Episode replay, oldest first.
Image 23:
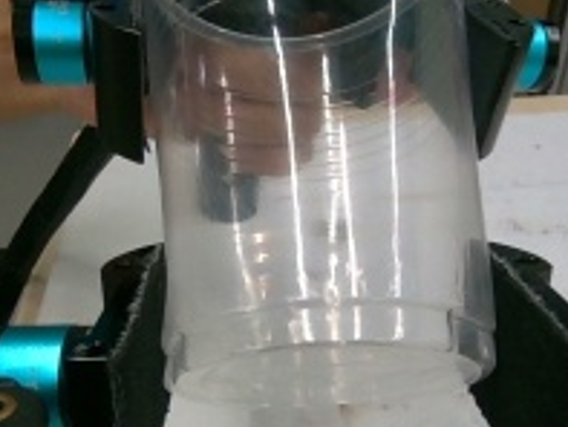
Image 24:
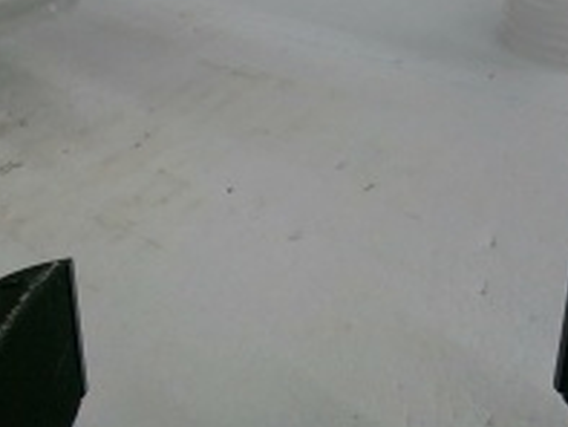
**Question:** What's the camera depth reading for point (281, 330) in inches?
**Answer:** About 6.1 inches from the camera.

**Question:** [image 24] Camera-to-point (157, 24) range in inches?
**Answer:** Somewhere near 12.3 inches.

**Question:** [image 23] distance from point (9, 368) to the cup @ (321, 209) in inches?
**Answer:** Approximately 1.7 inches.

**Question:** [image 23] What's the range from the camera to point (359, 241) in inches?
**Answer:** 3.2 inches.

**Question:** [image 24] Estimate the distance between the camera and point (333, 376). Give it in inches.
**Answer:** About 5.7 inches.

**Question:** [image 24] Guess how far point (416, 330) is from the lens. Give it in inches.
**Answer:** It's 6.0 inches away.

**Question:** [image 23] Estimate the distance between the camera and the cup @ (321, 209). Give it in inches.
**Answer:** About 3.2 inches from the camera.

